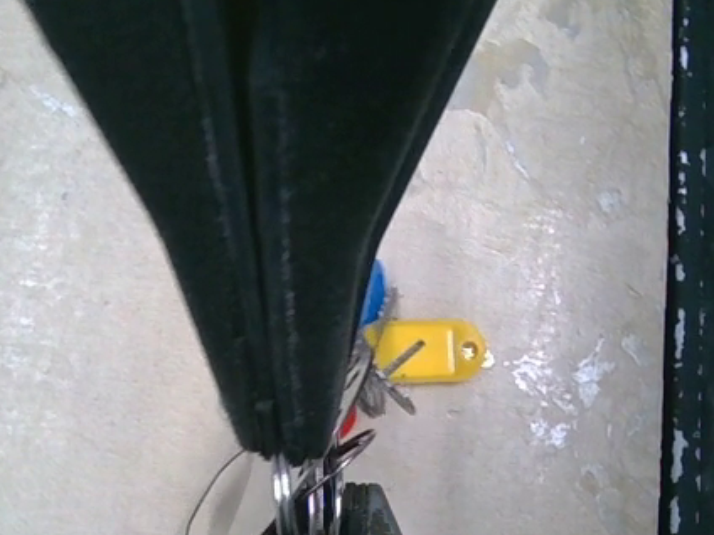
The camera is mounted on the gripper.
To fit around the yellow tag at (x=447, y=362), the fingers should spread 0.9 inches.
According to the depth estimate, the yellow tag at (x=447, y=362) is 10.1 inches from the camera.
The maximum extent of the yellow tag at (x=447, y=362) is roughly 1.6 inches.
